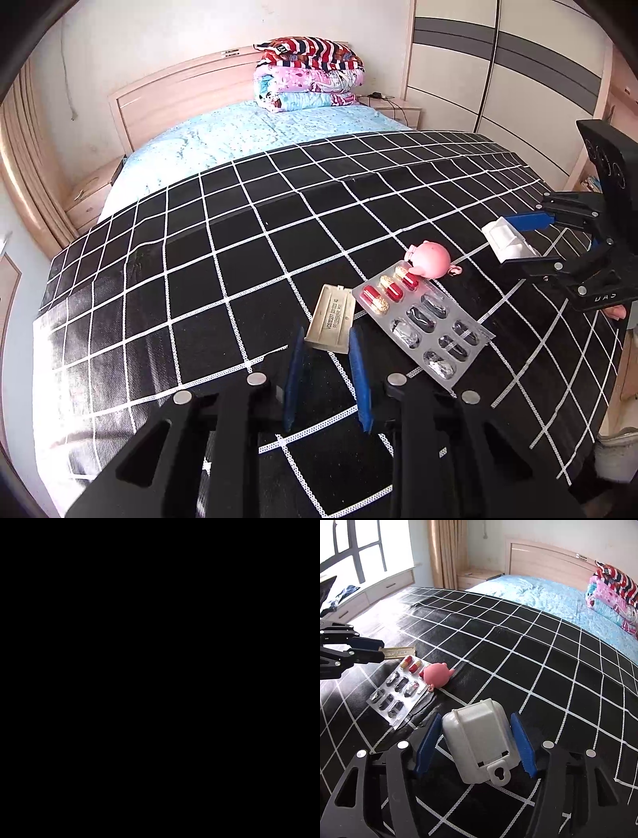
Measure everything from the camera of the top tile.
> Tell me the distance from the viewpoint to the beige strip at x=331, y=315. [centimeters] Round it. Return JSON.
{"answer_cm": 15}
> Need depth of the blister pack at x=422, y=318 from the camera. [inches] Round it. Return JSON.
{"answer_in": 6}
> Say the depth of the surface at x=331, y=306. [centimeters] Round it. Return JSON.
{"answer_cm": 15}
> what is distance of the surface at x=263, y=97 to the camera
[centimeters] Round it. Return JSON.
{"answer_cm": 126}
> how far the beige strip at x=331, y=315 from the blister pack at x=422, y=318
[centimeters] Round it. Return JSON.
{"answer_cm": 6}
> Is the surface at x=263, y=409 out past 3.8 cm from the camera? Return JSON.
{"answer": true}
